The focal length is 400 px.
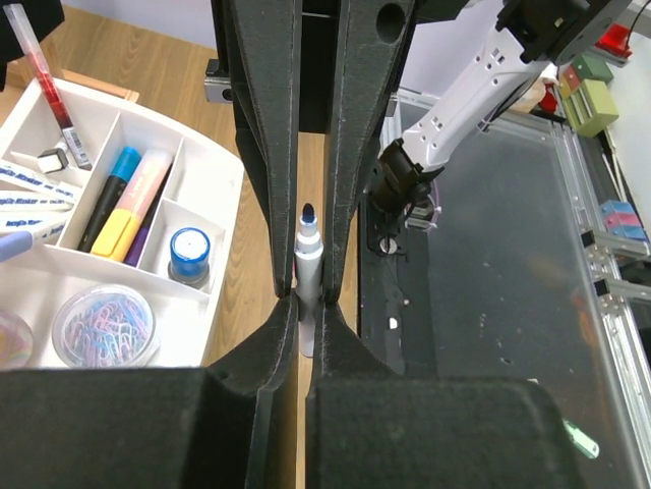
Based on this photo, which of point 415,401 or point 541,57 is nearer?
point 415,401

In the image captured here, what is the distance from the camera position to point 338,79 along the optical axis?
109mm

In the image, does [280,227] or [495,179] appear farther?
[495,179]

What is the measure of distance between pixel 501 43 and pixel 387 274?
35.4cm

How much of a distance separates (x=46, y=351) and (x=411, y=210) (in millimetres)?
547

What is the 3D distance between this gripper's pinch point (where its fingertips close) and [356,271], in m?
0.485

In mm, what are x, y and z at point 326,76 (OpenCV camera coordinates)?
(-1, -63, 146)

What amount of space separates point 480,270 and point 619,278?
0.329 m

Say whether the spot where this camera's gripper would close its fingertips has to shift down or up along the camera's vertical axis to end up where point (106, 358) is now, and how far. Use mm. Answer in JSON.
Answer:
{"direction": "down", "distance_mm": 49}

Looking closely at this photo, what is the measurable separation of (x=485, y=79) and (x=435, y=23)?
1.155ft

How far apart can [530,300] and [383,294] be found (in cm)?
29.8

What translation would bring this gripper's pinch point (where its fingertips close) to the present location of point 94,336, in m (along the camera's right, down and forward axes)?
(-0.141, 0.036, 0.099)

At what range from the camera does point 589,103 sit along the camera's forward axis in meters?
1.606

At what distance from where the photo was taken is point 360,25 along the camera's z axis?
10.6cm

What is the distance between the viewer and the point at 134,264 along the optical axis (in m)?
0.301

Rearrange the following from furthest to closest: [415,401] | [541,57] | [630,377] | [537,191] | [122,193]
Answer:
[537,191] → [630,377] → [541,57] → [122,193] → [415,401]

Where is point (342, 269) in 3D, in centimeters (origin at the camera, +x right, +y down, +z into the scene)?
(0.4, 0.6, 12.1)

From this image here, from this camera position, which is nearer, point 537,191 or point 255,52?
point 255,52

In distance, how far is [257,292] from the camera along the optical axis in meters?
0.563

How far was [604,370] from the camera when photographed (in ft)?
2.334

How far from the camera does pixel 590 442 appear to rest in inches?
24.75

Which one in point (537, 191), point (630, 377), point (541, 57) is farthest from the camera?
point (537, 191)

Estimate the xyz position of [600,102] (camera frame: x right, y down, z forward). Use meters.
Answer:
(1.081, -0.583, 1.563)

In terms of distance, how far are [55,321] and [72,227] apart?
0.230ft

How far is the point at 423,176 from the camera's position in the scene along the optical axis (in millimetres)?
572

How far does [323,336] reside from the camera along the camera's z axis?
0.098m

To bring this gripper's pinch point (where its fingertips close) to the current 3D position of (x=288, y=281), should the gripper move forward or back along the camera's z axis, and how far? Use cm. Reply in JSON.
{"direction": "back", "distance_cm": 2.8}
